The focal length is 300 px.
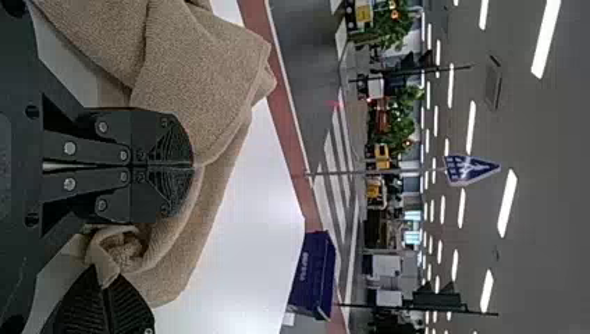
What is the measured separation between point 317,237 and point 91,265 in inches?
81.69

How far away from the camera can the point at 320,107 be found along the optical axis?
457.1cm

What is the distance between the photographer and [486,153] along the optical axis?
555.5 cm

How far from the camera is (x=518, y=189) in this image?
4.243 metres

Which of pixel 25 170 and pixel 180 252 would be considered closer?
pixel 25 170

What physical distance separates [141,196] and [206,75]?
0.121 metres

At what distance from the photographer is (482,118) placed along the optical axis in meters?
5.701

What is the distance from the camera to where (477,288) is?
19.789 feet

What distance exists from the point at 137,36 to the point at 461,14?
8.333 m

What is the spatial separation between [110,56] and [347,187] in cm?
625.8

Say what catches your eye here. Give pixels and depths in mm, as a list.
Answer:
- towel [202, 75]: 230 mm

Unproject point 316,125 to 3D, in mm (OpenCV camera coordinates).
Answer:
(302, -562, 4265)

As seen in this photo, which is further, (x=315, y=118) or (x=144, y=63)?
(x=315, y=118)

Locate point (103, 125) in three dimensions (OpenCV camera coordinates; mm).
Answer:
(-77, -16, 121)

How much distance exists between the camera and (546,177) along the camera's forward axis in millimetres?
3482

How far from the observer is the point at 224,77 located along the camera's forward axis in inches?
9.60

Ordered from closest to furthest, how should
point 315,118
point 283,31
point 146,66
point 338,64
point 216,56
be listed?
point 146,66 → point 216,56 → point 283,31 → point 315,118 → point 338,64

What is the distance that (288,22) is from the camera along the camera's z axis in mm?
3314
